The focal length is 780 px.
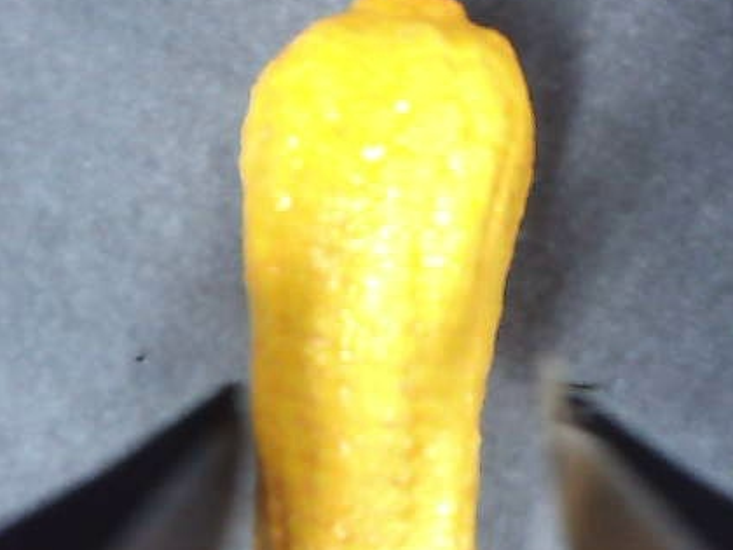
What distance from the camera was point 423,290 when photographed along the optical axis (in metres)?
0.100

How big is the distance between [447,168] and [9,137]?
3.17 inches

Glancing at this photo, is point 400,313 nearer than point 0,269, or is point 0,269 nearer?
point 400,313

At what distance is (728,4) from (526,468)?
8.5 centimetres

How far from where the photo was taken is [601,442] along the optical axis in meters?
0.107

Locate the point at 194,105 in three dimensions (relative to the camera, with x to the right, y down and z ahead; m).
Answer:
(-0.029, -0.028, 0.132)

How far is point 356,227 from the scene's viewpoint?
0.097 metres

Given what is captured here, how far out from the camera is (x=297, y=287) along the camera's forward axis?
0.334ft

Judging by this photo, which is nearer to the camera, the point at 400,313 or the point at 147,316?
the point at 400,313

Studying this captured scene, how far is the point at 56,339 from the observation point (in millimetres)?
140

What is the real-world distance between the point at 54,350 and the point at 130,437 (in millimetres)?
20

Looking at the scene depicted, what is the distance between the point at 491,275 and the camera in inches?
4.19

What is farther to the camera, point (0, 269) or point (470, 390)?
point (0, 269)

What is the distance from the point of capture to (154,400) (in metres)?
0.140

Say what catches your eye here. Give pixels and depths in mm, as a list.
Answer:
- corn (379,306): 100 mm

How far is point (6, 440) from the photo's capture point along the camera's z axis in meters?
0.143

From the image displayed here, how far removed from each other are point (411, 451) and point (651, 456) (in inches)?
1.25

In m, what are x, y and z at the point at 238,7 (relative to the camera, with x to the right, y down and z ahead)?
(-0.021, -0.044, 0.130)
